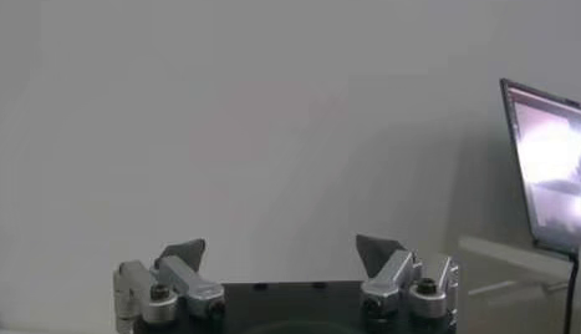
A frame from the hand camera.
Operator: How much distance separates the camera from pixel <515, 314>?
Robot: 0.54m
Operator: How much distance separates the camera from pixel <149, 111>?
Robot: 0.55m
Operator: How much distance separates the camera from pixel <35, 147>?
Robot: 0.50m
